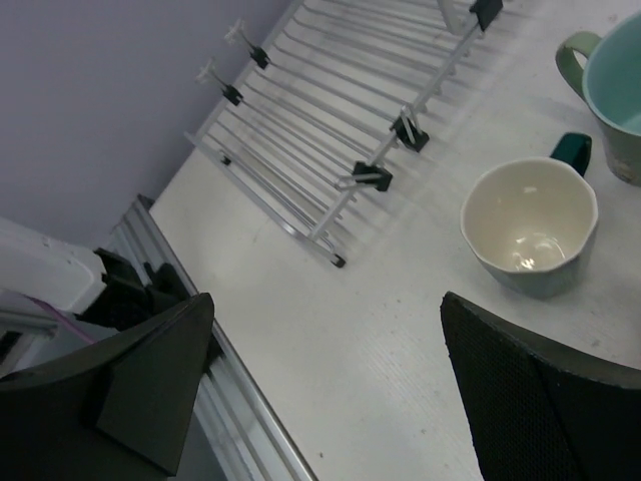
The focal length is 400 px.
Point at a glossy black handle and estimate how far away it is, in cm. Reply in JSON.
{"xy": [573, 149], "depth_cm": 27.0}
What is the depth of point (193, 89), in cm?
67.6
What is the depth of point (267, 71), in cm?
65.9
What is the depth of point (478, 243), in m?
0.286
